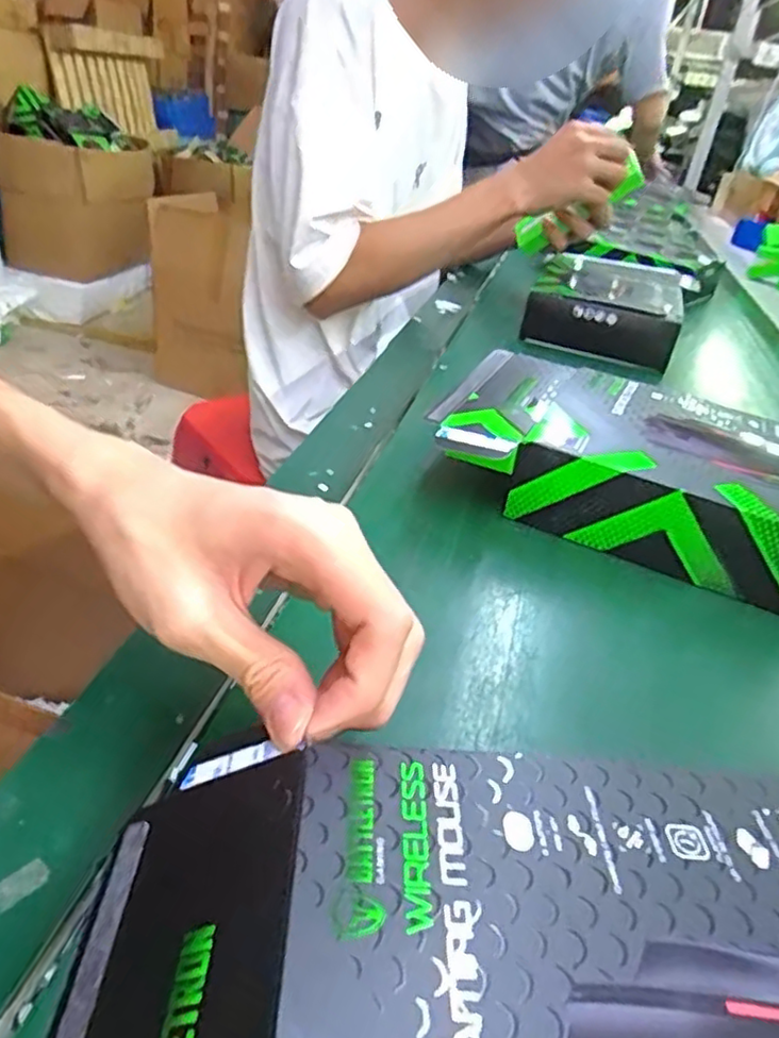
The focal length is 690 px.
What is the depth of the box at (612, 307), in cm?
81.8
